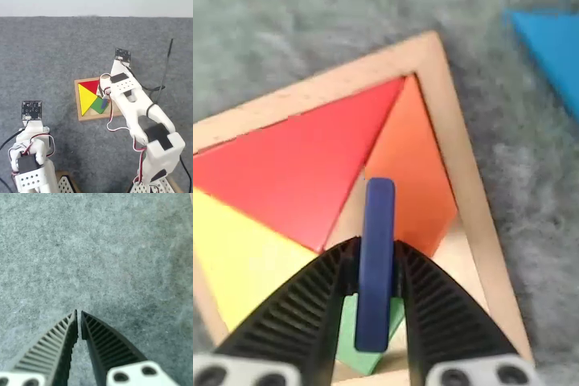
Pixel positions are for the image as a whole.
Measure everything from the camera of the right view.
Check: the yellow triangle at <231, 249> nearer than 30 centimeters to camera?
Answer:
Yes
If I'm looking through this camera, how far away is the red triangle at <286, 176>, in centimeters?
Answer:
Roughly 13 centimeters
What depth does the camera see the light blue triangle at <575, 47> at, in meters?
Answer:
Roughly 0.11 meters
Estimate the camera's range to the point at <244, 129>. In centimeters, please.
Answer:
Roughly 13 centimeters
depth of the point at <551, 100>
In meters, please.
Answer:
Roughly 0.12 meters
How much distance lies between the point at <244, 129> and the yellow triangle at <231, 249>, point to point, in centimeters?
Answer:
Roughly 5 centimeters
